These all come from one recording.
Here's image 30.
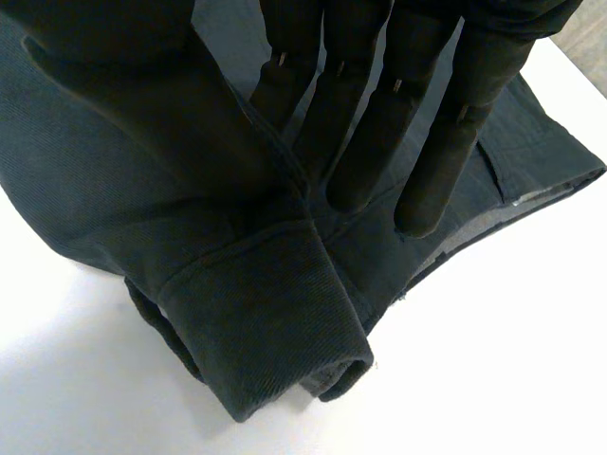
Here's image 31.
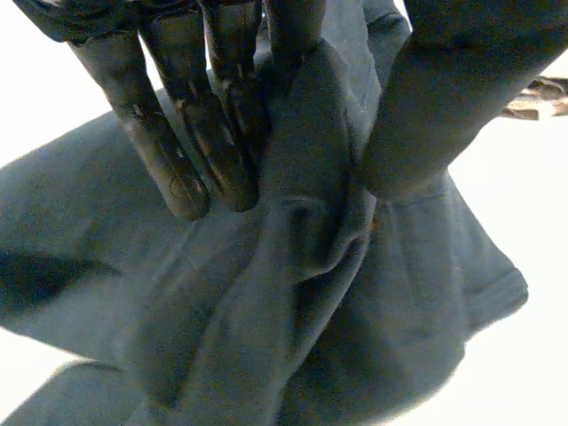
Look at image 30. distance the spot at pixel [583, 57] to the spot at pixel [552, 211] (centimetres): 47.0
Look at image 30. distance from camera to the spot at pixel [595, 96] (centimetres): 55.3
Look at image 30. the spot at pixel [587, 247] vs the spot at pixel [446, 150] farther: spot at pixel [587, 247]
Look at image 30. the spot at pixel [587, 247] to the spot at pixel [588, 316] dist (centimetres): 6.2
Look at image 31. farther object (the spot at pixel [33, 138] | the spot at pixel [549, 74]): spot at pixel [33, 138]
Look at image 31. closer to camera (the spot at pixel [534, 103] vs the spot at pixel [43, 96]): spot at pixel [534, 103]
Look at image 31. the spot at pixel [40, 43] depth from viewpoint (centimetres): 56.1
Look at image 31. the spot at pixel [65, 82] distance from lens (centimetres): 58.9
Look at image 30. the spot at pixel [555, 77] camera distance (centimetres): 50.4
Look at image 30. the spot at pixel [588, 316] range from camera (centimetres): 24.0
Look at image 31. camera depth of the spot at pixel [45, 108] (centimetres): 58.4
